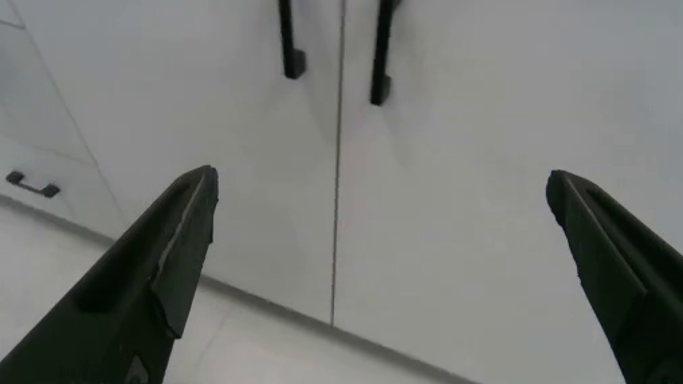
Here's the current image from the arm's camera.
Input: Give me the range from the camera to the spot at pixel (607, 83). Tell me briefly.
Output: That's 31.2 cm.
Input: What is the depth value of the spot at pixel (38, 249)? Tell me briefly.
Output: 98.4 cm from the camera.
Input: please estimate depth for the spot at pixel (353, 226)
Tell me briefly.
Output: Its depth is about 54.1 cm.
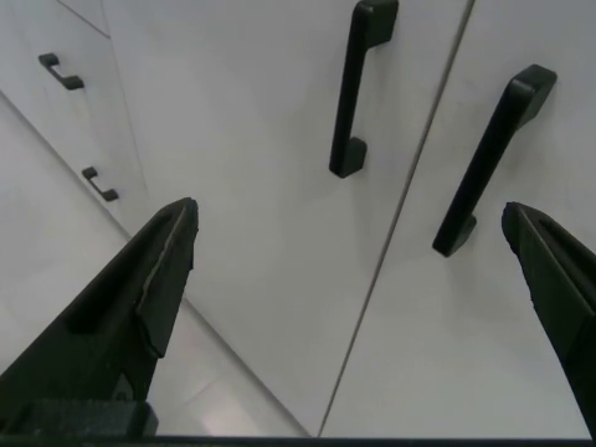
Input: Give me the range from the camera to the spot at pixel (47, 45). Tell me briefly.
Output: That's 67.3 cm.
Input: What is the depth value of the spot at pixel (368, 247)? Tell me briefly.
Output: 30.2 cm from the camera.
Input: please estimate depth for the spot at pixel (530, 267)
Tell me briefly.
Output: Its depth is about 10.6 cm.
